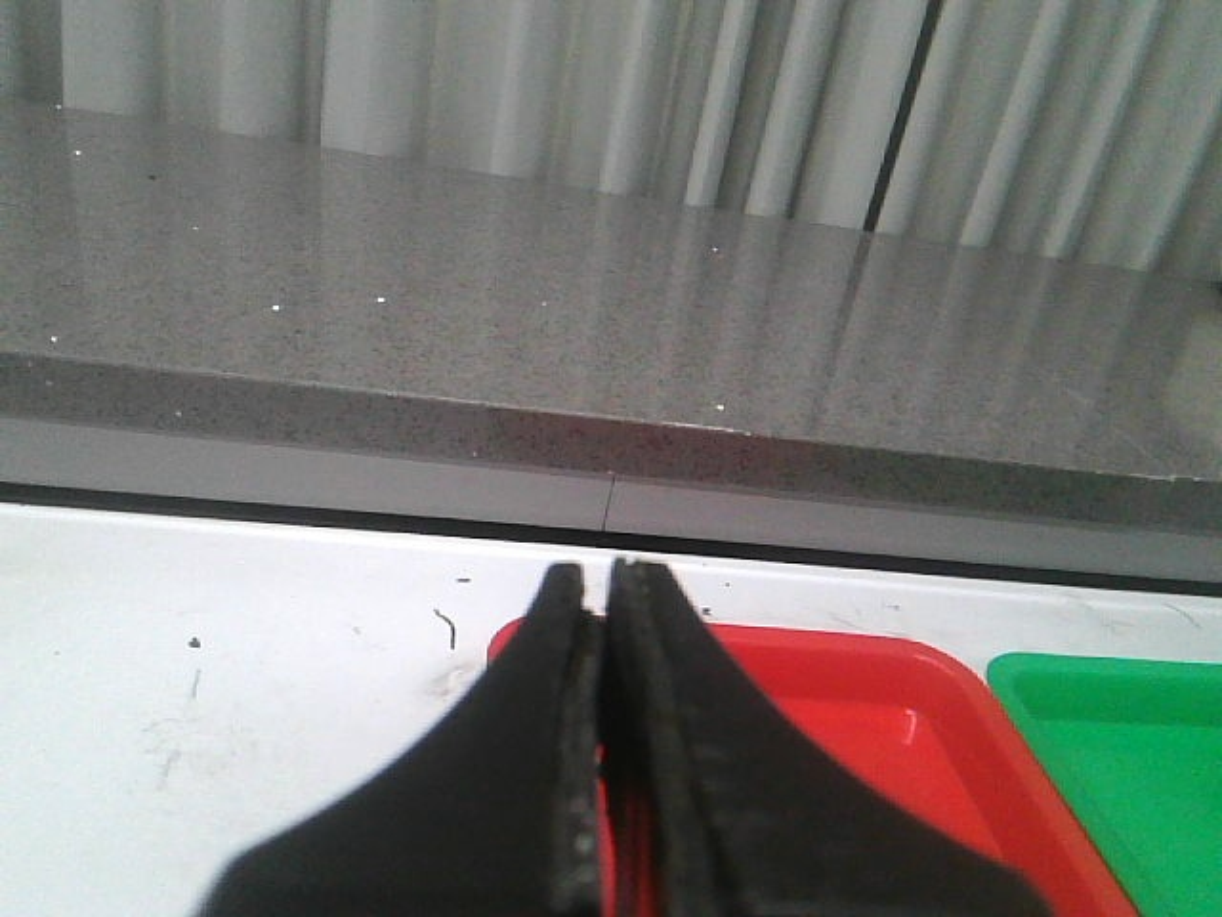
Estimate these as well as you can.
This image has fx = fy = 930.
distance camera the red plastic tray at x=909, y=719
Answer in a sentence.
The camera depth at the red plastic tray at x=909, y=719 is 19.9 inches.
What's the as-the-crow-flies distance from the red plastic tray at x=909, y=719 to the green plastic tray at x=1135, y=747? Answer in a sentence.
In the real scene, the red plastic tray at x=909, y=719 and the green plastic tray at x=1135, y=747 are separated by 5.0 inches, point to point.
